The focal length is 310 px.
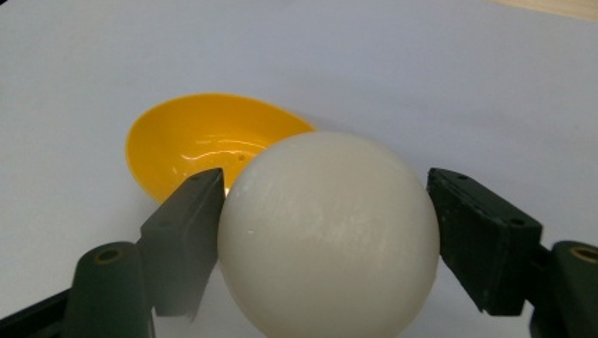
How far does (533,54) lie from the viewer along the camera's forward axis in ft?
0.78

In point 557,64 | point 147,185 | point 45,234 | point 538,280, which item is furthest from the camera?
point 557,64

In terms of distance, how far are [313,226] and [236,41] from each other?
0.25m

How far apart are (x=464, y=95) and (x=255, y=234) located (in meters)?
0.22

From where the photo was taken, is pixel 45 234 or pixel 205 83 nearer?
pixel 45 234

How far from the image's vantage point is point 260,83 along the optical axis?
0.835ft

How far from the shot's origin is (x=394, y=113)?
0.23 metres

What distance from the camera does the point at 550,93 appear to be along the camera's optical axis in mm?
221

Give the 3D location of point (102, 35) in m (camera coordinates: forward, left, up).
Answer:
(0.307, 0.198, 0.134)

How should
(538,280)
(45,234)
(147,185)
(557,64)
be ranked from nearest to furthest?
(538,280) → (147,185) → (45,234) → (557,64)

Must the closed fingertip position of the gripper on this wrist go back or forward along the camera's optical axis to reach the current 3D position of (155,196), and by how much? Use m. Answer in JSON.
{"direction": "forward", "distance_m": 0.049}

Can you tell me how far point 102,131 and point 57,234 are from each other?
3.35 inches

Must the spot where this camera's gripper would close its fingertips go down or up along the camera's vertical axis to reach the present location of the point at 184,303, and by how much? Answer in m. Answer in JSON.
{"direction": "down", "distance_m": 0.023}

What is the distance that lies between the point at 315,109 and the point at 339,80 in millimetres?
33

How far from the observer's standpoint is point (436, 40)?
0.841 ft

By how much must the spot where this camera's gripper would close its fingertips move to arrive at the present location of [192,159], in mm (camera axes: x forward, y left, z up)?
(81, 76, 12)

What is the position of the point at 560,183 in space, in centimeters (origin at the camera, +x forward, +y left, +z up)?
(19.2, -16.5, -1.0)

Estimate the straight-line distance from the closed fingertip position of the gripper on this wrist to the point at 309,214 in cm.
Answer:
4.0

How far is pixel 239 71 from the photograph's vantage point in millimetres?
264

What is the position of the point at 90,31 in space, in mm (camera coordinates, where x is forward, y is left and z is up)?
(312, 213, 141)

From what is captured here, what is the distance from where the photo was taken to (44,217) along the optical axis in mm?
217

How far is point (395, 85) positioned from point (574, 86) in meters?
0.13

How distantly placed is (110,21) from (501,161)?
0.38 meters

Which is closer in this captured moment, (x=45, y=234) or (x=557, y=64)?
(x=45, y=234)

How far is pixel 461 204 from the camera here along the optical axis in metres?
0.08

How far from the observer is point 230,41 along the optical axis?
0.927 ft

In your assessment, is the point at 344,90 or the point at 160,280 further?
the point at 344,90
